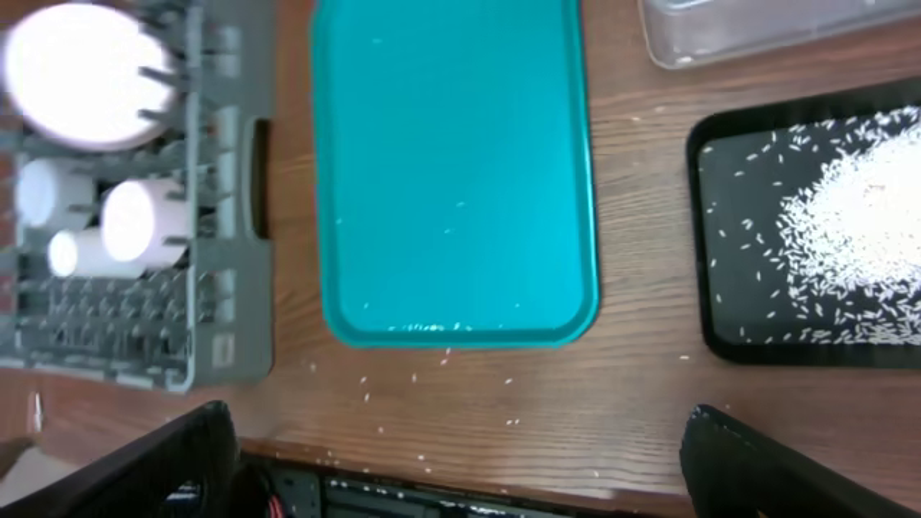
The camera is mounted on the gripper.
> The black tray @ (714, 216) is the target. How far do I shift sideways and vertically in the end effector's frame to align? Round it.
21 centimetres right, 6 centimetres down.
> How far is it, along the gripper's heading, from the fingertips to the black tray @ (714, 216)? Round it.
Approx. 29 centimetres.
